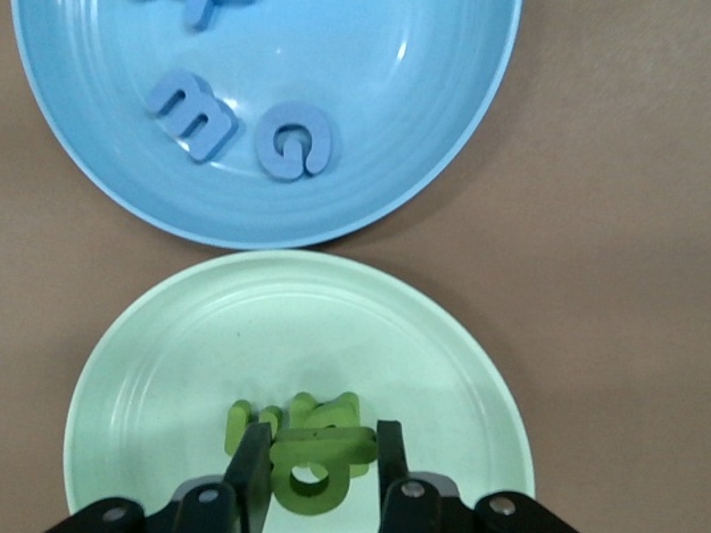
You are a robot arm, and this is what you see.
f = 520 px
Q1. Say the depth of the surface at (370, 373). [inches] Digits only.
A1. 8.9

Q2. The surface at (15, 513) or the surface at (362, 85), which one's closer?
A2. surface at (362, 85)

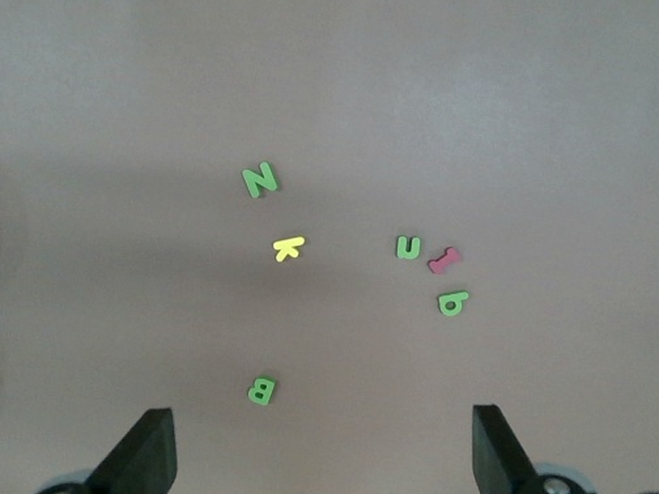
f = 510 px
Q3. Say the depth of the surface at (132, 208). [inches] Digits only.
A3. 22.0

